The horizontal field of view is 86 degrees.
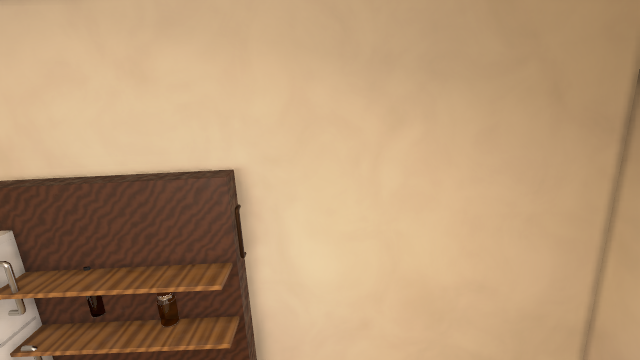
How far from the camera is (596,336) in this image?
161.6 cm

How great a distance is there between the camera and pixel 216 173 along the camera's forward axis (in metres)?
1.34

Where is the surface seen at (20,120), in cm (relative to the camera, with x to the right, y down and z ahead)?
(-120.2, -23.9, 138.5)

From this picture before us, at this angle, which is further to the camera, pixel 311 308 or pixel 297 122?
pixel 311 308

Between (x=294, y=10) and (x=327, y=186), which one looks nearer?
(x=294, y=10)

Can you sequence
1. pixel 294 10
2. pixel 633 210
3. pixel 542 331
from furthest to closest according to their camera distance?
pixel 542 331 → pixel 633 210 → pixel 294 10

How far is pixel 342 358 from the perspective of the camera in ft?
5.61

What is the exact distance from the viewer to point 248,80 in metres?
1.34

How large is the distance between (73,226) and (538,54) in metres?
1.90

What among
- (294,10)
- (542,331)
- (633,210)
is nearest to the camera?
(294,10)

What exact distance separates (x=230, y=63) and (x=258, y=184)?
0.49 meters

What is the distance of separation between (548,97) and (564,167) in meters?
0.31

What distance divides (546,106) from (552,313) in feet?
3.23

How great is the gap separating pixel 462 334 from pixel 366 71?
51.88 inches

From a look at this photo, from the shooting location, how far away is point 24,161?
143.1 centimetres

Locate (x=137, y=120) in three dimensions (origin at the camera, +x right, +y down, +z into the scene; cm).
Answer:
(-73.3, -23.9, 138.6)

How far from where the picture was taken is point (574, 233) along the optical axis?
1.53 metres

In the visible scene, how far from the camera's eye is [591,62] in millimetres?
1328

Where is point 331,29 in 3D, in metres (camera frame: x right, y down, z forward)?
(0.043, -0.564, 1.294)

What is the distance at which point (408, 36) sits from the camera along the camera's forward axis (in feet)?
4.27

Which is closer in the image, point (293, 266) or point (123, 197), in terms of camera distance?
point (123, 197)

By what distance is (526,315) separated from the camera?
164.2cm

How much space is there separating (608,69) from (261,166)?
55.66 inches
